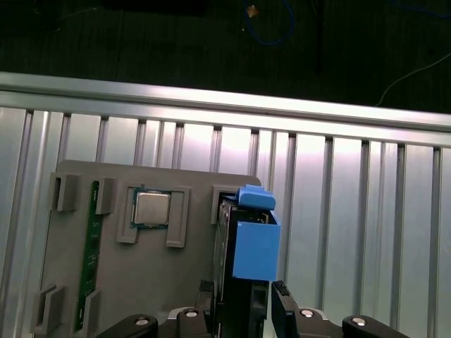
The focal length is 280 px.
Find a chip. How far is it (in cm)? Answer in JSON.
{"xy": [151, 208], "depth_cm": 26.6}
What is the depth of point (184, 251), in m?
0.273
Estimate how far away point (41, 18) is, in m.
1.115
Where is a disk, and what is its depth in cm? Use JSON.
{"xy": [255, 254], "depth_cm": 12.7}
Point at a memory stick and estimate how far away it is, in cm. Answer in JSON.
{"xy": [90, 240], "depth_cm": 25.2}
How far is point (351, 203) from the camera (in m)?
0.290
